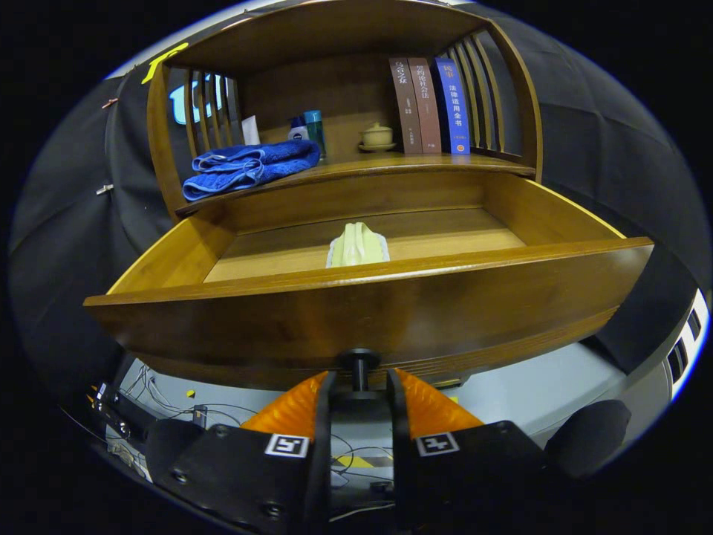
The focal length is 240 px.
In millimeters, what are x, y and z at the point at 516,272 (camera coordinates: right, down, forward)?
(80, 2, 103)

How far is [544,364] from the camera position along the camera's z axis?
433mm

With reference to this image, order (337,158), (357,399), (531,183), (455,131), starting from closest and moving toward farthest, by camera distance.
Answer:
(357,399) < (531,183) < (455,131) < (337,158)

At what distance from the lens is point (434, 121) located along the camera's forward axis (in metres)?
0.361

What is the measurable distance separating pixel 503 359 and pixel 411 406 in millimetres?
88

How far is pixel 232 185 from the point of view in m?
0.281

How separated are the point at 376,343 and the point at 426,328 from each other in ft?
0.095

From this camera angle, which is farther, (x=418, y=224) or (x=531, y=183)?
(x=418, y=224)

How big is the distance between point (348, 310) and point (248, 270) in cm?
25.6

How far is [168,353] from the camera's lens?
5.60 inches

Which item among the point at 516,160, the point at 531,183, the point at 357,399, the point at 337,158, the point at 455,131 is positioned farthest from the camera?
the point at 337,158

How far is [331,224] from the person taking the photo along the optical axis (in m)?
0.415

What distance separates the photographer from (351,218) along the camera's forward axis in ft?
1.381

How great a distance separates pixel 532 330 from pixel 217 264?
414mm

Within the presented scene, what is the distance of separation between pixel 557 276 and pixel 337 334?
131mm

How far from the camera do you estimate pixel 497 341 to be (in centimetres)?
13.0

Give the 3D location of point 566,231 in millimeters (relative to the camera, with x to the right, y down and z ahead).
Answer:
(241, -52, 200)

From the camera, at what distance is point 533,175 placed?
252mm

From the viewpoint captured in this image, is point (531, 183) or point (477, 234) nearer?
point (531, 183)

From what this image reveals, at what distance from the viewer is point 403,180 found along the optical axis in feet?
1.246

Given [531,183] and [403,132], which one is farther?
[403,132]

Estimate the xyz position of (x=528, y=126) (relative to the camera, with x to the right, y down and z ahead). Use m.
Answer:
(0.238, -0.232, 0.217)

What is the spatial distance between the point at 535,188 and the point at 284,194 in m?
0.389
